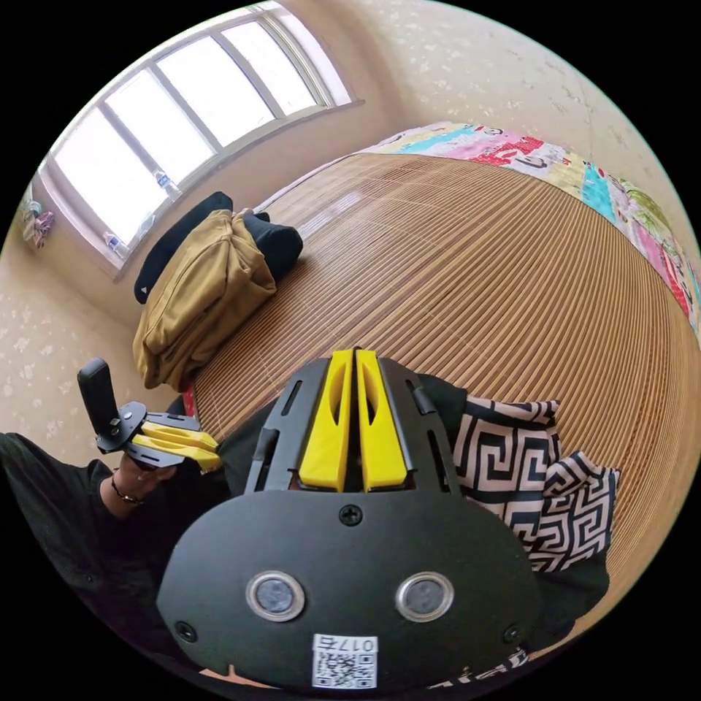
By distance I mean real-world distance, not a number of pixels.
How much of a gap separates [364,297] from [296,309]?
0.342 ft

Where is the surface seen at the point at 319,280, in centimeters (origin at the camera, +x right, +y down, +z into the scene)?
(-4.7, -12.1, 29.8)

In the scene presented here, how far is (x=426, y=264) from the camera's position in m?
0.240

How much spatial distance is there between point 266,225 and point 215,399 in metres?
0.302

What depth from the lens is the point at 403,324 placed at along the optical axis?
0.215 meters

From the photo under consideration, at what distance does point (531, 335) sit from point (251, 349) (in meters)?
0.355

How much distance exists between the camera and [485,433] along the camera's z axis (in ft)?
0.406

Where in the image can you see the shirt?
(533, 482)

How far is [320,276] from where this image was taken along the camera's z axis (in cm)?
30.1

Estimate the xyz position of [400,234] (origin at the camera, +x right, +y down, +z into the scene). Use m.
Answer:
(0.080, -0.197, 0.283)

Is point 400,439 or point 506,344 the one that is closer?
point 400,439

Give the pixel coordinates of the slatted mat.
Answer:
(475,278)

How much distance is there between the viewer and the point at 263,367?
25.9 centimetres

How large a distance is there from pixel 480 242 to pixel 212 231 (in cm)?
46.2

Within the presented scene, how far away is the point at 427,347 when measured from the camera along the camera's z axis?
194 mm

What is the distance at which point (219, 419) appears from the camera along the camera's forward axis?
24.7 centimetres

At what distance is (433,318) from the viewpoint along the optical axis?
20.5cm

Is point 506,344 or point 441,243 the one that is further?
point 441,243

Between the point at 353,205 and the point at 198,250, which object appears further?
the point at 353,205
